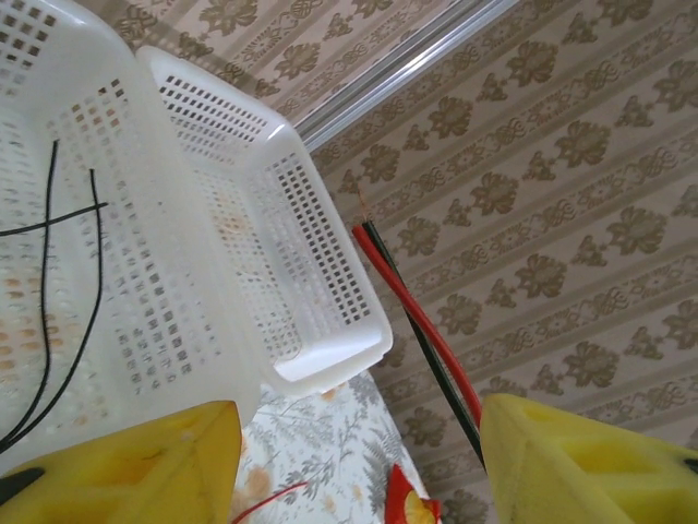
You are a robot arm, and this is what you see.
Q: quick q: the point at (169, 94) farther from cam than the point at (645, 257)?
A: no
Q: Tell me the distance from the camera to the point at (653, 35). Report lengths in centimetres. No need to be exact. Write numbers in words.
A: fifty-six centimetres
Q: Camera distance of the point at (291, 266), in centimetres? No need to be exact. Write numbers in words.
A: fifty-seven centimetres
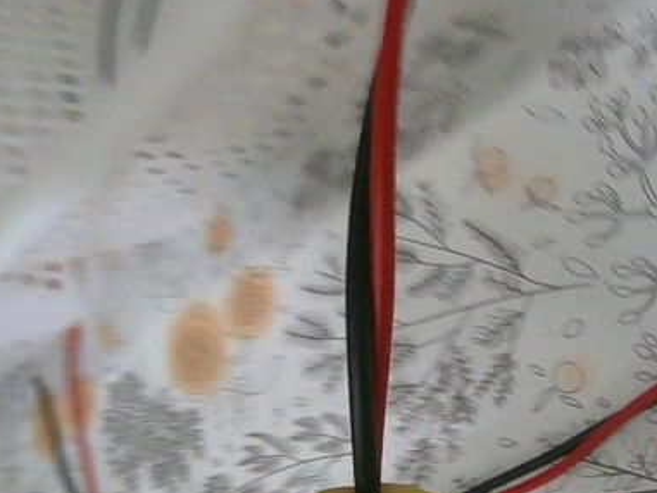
Q: quick q: the point at (302, 316) farther from cam than the point at (578, 366)?
A: yes
Q: Tell me the distance from the camera to the point at (625, 102). Report lengths in centimetres. No need to be exact. Write numbers in words.
A: eighteen centimetres
Q: Camera distance of the point at (569, 164), in centimetres? No need to be exact. Write numbers in words.
A: nineteen centimetres
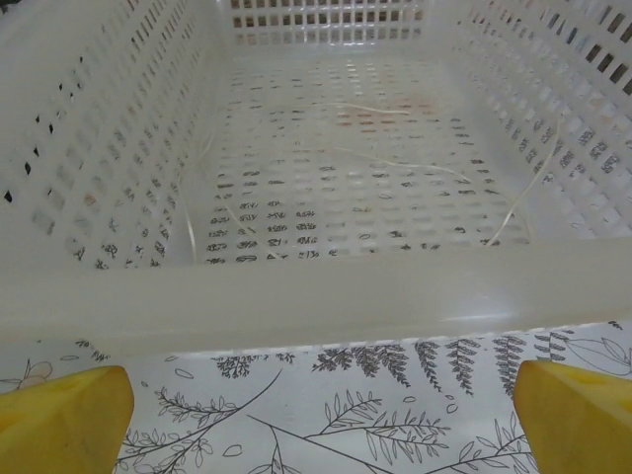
Q: quick q: the point at (303, 314) farther from cam than the point at (114, 108)?
A: no
Q: Tell me the distance from the camera to the point at (27, 71). Report lengths in centimetres. No need to be exact. Write numbers in words.
A: thirteen centimetres
Q: Camera distance of the point at (578, 118), in centimetres? No need to be exact. Write numbers in words.
A: twenty centimetres
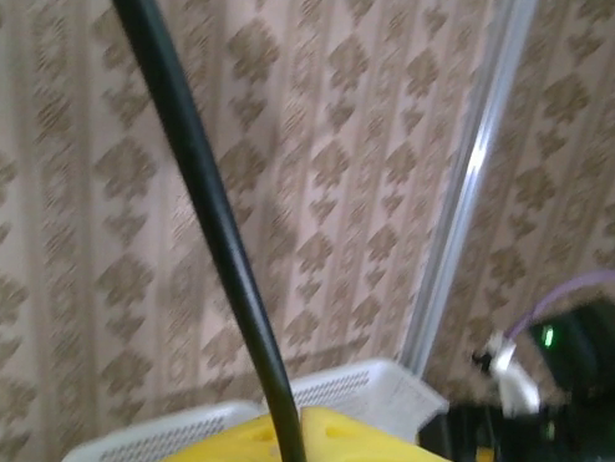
Q: quick q: the point at (123, 66) farther from cam than the point at (496, 97)?
A: no
Q: Tell me the distance from the camera to the point at (568, 395). Report lengths in centimetres. No need to be exact. Write numbers in words.
A: thirty-nine centimetres
Q: Camera distance of the point at (372, 279), in centimetres? No need to be exact. Write numbers in words.
A: eighty-four centimetres
